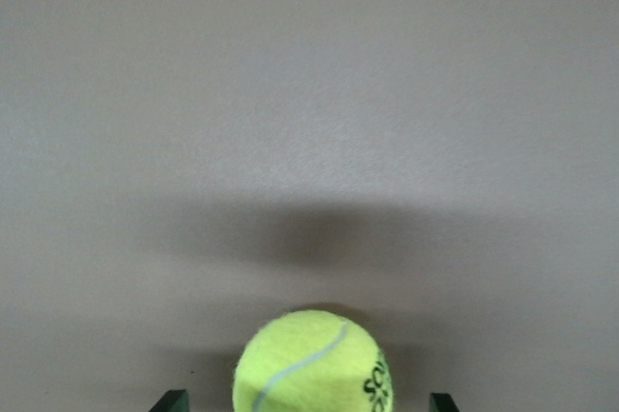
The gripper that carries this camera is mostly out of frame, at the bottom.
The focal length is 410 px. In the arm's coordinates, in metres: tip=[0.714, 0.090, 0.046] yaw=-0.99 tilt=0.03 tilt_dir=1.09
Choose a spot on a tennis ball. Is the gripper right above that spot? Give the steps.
Tennis ball: pixel (313, 392)
Going straight down, the gripper lands at: (313, 402)
Gap right in the picture: about 0.002 m
Gap up in the picture: about 0.013 m
Picture right, in the arm's axes = (cos(yaw), sin(yaw)) = (cos(-0.99), sin(-0.99)) = (0.549, -0.836)
Picture up, in the arm's axes = (-sin(yaw), cos(yaw)) = (0.836, 0.549)
Move = gap right * picture right + gap up * picture up = 0.002 * (0.549, -0.836) + 0.013 * (0.836, 0.549) = (0.012, 0.005) m
Target = tip + move = (0.714, 0.090) + (0.012, 0.005) = (0.726, 0.095) m
Distance to move = sqrt(0.012^2 + 0.005^2) = 0.013 m
Lined up (within 0.02 m)? 0.013 < 0.02, so yes
